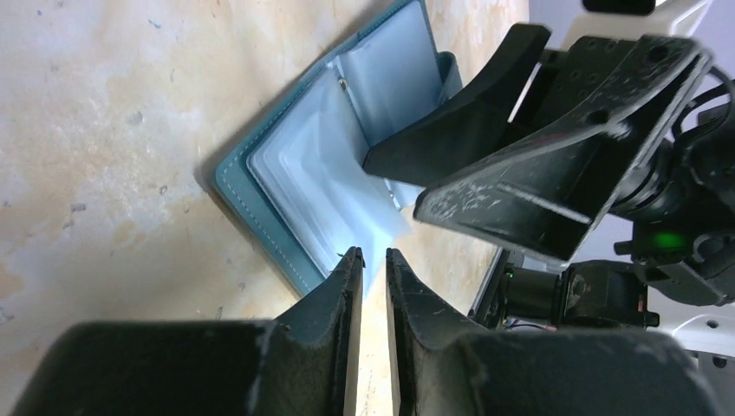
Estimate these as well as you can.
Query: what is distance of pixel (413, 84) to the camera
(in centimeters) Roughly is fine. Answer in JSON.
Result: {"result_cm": 20}
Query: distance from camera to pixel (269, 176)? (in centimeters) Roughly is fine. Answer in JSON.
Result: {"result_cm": 14}
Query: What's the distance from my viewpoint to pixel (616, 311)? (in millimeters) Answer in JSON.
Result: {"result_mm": 357}
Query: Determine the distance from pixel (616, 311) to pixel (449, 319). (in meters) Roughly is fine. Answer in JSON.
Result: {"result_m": 0.36}
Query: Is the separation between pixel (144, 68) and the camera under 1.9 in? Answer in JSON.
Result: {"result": false}
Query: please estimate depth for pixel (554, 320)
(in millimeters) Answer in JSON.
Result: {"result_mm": 405}
